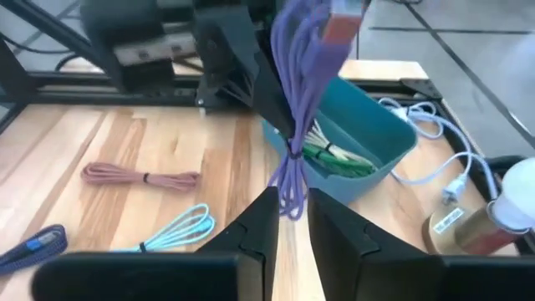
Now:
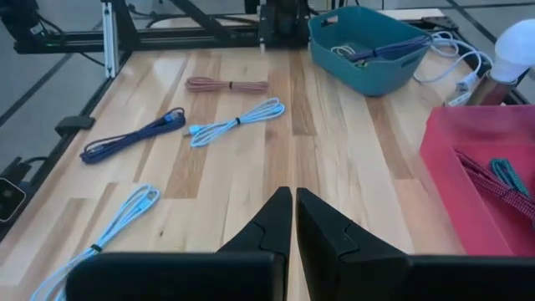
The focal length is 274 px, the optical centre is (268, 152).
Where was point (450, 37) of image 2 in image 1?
[433, 111]
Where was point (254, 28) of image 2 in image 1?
[196, 80]
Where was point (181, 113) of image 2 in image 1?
[60, 233]
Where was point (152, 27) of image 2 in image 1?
[63, 68]
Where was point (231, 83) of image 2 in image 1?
[146, 175]
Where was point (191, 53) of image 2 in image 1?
[107, 112]
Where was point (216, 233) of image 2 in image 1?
out of view
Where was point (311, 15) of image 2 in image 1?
hidden
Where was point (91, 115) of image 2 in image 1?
out of view
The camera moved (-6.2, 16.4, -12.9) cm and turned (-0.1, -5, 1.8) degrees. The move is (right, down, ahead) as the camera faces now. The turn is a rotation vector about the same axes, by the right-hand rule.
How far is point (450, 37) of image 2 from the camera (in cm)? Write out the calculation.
Same point in image 1: (433, 111)
Lens distortion: small
Without the rotation = (433, 111) rotated by (0.1, 5, -1.8) degrees = (466, 102)
Disparity in y = 102 − 37 = 65 px
Pixels from centre = 102 − 152 = -50 px
Depth = (focal length × move down − pixels from centre × move ahead) ÷ disparity = (274 × 16.4 − (-50) × (-12.9)) ÷ 65 = (4493.6 − 645) ÷ 65 = 3848.6 ÷ 65 = 59.2 cm
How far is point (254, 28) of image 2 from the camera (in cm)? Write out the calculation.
Same point in image 1: (196, 80)
Lens distortion: small
Without the rotation = (196, 80) rotated by (0.1, 5, -1.8) degrees = (219, 83)
Disparity in y = 83 − 28 = 55 px
Pixels from centre = 83 − 152 = -69 px
Depth = (focal length × move down − pixels from centre × move ahead) ÷ disparity = (274 × 16.4 − (-69) × (-12.9)) ÷ 55 = (4493.6 − 890.1) ÷ 55 = 3603.5 ÷ 55 = 65.5 cm
